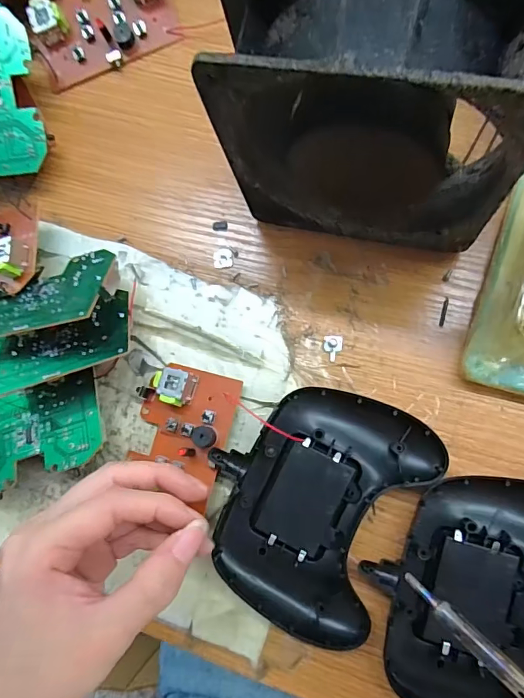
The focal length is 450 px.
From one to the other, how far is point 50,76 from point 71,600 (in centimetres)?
31.5

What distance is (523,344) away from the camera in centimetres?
20.6

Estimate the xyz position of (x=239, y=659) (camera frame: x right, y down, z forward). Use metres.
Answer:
(-0.013, 0.171, 0.232)

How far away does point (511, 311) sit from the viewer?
0.676 ft

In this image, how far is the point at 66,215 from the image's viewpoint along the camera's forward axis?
293 millimetres

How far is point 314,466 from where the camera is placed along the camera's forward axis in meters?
0.23

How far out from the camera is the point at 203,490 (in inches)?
8.05

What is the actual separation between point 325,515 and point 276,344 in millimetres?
98

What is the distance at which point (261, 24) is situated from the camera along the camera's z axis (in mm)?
172

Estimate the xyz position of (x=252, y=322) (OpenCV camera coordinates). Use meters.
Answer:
(-0.006, -0.015, 0.261)

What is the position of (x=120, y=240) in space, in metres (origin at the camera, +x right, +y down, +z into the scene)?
(-0.088, -0.066, 0.283)

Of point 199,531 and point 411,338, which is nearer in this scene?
point 199,531

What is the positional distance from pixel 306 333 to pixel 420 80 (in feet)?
0.45

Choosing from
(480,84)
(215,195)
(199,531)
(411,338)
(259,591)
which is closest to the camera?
(480,84)

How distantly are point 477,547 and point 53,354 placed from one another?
24.4 cm

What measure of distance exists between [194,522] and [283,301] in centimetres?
13.3

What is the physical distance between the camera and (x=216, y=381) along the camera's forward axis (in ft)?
0.84

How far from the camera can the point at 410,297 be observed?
0.25 m

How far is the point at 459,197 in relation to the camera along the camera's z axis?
8.89 inches

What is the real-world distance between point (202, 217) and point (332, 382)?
12.8 centimetres

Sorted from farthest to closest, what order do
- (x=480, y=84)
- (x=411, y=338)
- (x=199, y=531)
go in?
(x=411, y=338)
(x=199, y=531)
(x=480, y=84)

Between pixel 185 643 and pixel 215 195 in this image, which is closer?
pixel 185 643

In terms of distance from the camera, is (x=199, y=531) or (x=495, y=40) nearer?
(x=495, y=40)
